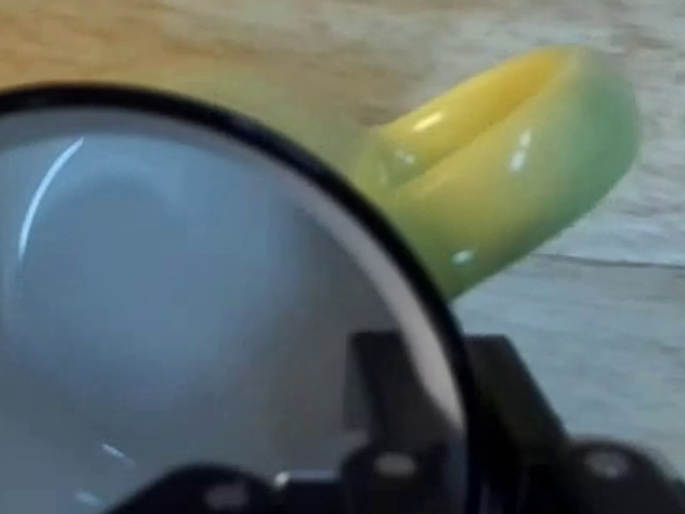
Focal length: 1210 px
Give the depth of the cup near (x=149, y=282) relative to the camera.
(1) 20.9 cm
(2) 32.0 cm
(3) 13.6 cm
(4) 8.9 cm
1
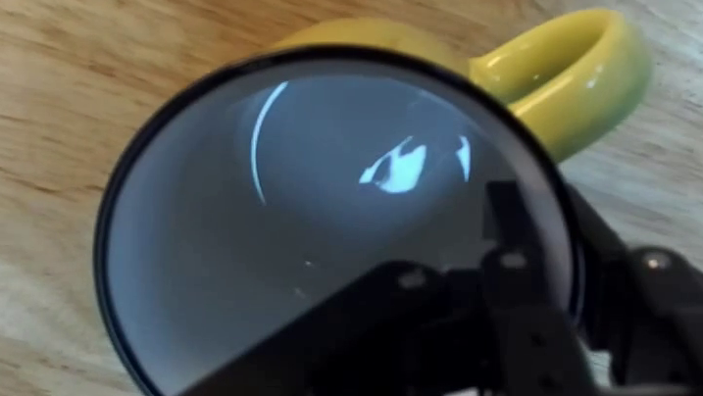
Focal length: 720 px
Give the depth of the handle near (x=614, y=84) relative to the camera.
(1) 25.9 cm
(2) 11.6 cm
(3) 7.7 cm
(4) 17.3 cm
4
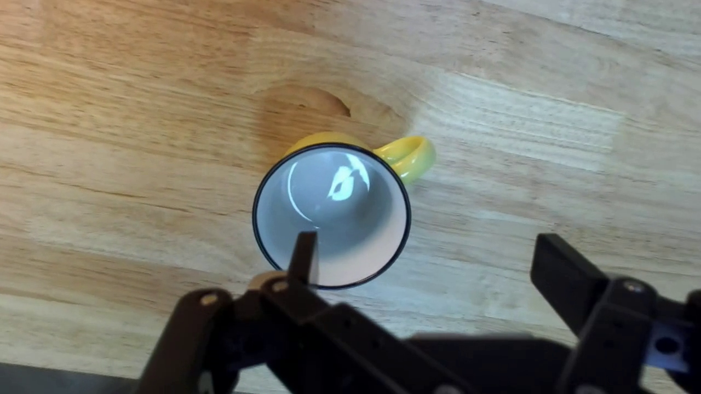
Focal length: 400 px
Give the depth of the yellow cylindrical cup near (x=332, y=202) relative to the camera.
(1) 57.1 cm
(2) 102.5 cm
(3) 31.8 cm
3
